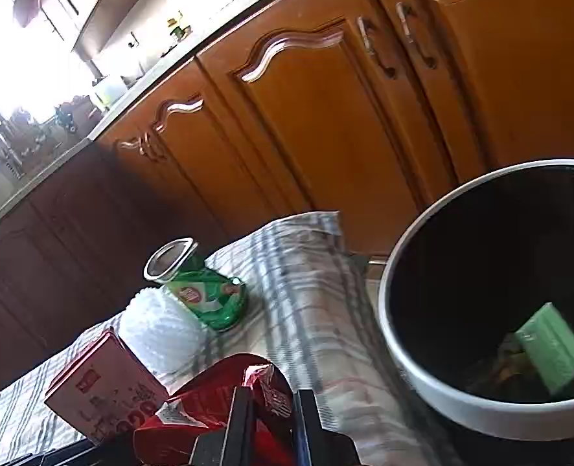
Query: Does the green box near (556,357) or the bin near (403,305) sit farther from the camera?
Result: The bin.
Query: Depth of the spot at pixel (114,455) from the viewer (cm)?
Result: Approx. 14.7cm.
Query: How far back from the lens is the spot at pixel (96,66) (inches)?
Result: Approx. 83.5in.
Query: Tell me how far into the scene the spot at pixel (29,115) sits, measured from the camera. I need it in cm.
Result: Approx. 160.9cm.
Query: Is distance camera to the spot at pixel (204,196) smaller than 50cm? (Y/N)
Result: N.
